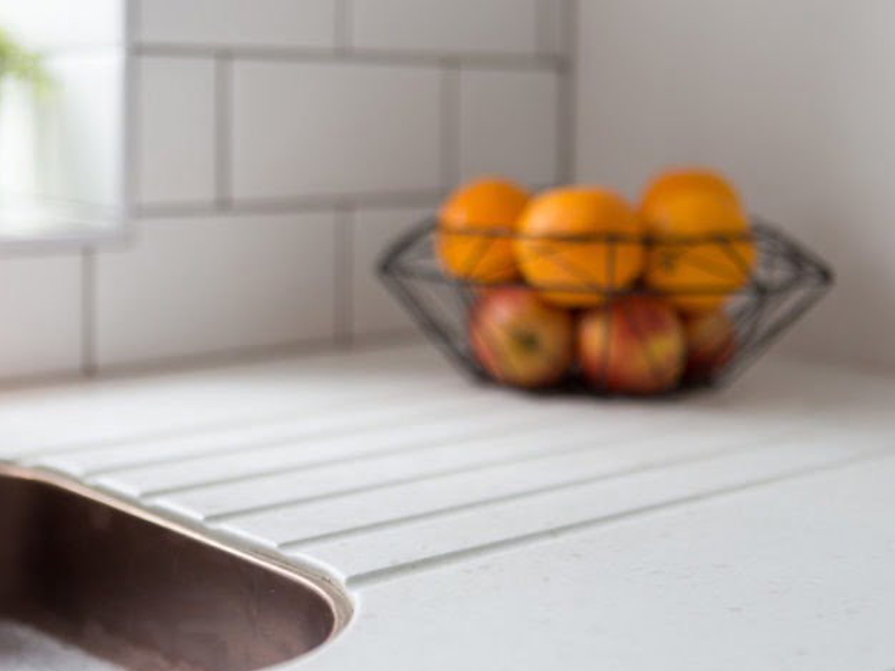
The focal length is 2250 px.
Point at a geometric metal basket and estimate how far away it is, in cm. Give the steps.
Location: (744, 306)
Opposite edges: (382, 280), (818, 298)
Size in the image = √((818 − 382)² + (298 − 280)²) = 436 px
Physical size ≈ 28.6 cm
Depth = focal length × physical size ÷ size in the image = 2250 × 28.6 ÷ 436 = 147.6 cm
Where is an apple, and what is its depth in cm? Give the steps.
Location: (520, 338)
Opposite edges: (476, 302), (565, 372)
Size in the image = √((565 − 476)² + (372 − 302)²) = 113 px
Physical size ≈ 6.8 cm
Depth = focal length × physical size ÷ size in the image = 2250 × 6.8 ÷ 113 = 135.4 cm
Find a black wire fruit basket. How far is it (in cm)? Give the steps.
Location: (611, 306)
Opposite edges: (400, 302), (809, 306)
Size in the image = √((809 − 400)² + (306 − 302)²) = 409 px
Physical size ≈ 24.5 cm
Depth = focal length × physical size ÷ size in the image = 2250 × 24.5 ÷ 409 = 134.8 cm
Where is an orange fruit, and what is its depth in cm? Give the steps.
Location: (579, 244)
Opposite edges: (515, 246), (642, 244)
Size in the image = √((642 − 515)² + (246 − 244)²) = 127 px
Physical size ≈ 7.4 cm
Depth = focal length × physical size ÷ size in the image = 2250 × 7.4 ÷ 127 = 131.1 cm
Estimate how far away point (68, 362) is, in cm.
141.0
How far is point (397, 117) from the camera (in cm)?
154.9
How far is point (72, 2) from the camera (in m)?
1.442
